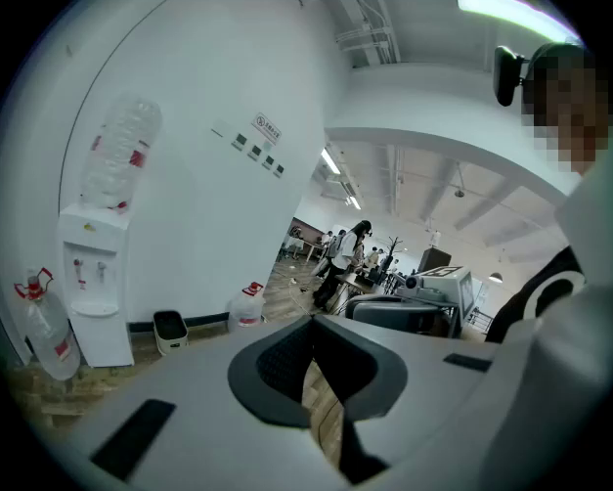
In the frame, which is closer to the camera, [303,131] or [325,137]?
[303,131]

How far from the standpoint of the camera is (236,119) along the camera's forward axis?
2.423 ft

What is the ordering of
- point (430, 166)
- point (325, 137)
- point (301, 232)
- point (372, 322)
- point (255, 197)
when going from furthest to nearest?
point (301, 232) → point (430, 166) → point (325, 137) → point (255, 197) → point (372, 322)

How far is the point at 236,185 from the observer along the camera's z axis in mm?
953

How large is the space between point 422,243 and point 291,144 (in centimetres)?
549.3

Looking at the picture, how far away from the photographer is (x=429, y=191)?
129.73 inches

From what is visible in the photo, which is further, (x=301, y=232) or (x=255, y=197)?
(x=301, y=232)

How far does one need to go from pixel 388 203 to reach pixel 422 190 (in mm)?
1570

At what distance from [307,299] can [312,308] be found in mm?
285

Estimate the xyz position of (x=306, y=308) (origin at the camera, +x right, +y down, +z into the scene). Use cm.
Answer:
(-0.2, 103.8, 231.9)

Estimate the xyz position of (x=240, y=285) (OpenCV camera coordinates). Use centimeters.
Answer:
(-63.4, 37.9, 132.1)

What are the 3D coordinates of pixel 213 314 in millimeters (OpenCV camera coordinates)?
(-866, 644, 1180)

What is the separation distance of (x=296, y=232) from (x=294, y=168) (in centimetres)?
350.1

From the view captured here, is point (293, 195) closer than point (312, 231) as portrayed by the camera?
Yes

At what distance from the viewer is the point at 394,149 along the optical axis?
2.648 meters

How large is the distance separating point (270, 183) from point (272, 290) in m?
1.852

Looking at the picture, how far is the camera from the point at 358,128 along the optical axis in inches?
47.28

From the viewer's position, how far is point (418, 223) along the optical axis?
461.7cm

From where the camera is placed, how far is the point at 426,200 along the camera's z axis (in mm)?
3750

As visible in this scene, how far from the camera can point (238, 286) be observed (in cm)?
131.1

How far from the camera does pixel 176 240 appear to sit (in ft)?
2.516

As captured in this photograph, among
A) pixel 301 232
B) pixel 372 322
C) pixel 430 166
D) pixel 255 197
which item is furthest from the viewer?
pixel 301 232

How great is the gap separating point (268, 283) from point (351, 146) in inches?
147.29
